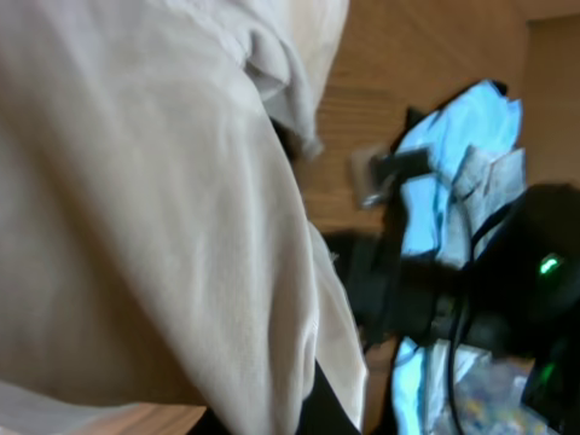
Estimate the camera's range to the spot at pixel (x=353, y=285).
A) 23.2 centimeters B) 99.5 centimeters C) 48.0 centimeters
A) 23.2 centimeters
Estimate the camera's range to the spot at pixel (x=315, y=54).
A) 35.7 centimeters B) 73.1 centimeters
A) 35.7 centimeters
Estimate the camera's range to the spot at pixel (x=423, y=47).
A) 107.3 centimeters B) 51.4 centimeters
B) 51.4 centimeters
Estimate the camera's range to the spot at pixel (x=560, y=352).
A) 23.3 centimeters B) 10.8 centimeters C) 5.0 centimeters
A) 23.3 centimeters
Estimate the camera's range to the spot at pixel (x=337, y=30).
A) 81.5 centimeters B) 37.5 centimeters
B) 37.5 centimeters
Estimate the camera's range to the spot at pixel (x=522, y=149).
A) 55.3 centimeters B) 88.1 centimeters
B) 88.1 centimeters
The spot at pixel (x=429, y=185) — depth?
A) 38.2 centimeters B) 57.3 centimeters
B) 57.3 centimeters
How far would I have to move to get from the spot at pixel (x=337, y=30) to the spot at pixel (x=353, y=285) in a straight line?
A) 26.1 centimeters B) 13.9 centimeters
A) 26.1 centimeters
